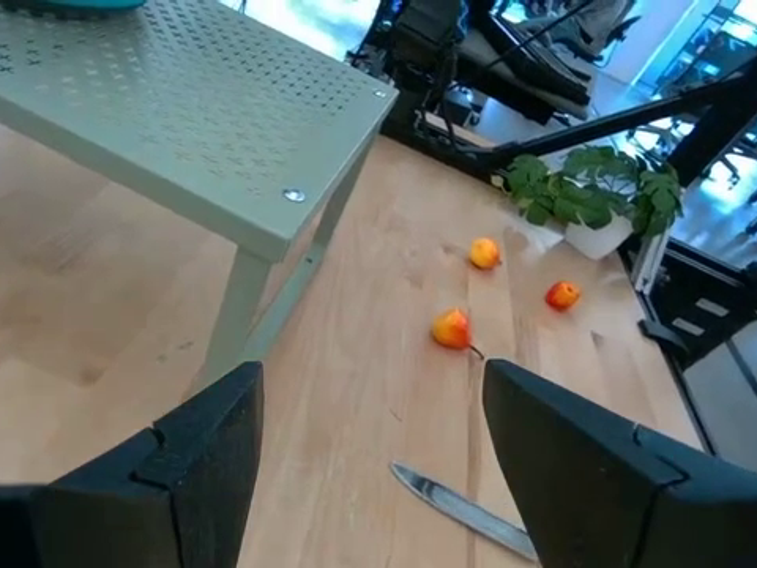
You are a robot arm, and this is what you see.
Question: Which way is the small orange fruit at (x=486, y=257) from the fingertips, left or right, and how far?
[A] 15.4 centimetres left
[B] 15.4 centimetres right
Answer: [B]

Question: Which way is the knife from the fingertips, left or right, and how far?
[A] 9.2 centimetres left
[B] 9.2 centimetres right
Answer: [B]

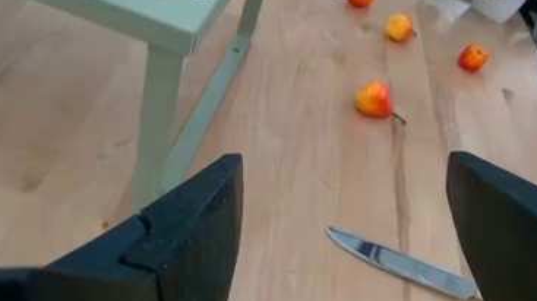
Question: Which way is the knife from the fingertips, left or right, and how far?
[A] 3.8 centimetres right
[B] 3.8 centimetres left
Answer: [A]

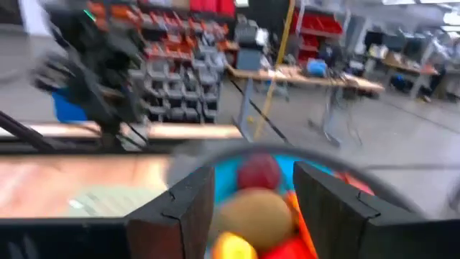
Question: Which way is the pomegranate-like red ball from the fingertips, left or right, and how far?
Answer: 1.6 centimetres right

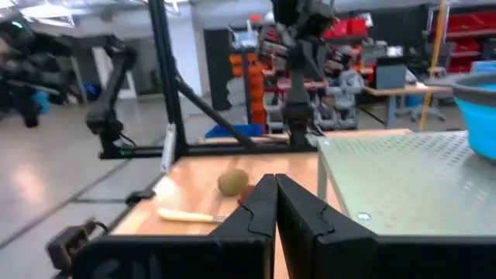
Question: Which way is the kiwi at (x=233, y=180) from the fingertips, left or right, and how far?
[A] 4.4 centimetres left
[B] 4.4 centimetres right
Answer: [A]

